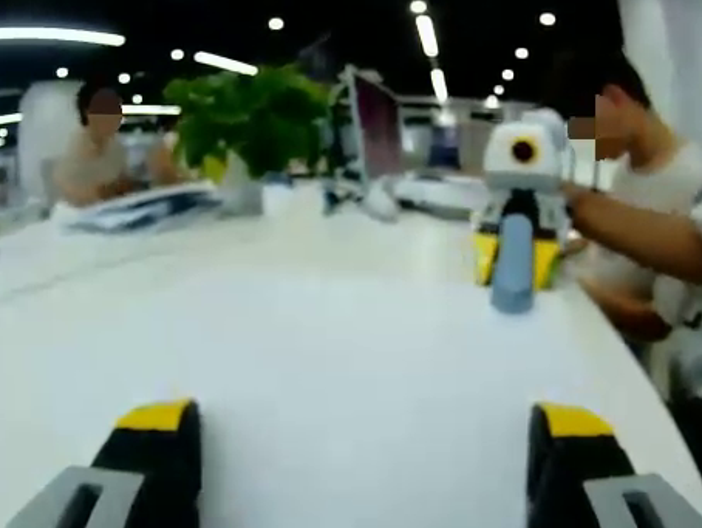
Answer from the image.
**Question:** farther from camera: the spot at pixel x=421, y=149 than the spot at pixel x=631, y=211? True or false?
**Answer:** True.

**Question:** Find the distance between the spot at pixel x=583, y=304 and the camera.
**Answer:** Roughly 20.4 centimetres.

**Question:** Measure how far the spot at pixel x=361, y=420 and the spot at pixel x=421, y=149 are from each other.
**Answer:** Roughly 599.8 centimetres.

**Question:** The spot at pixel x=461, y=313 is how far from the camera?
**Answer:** Roughly 20.5 centimetres.

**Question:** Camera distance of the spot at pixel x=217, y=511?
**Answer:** Roughly 7.6 centimetres.

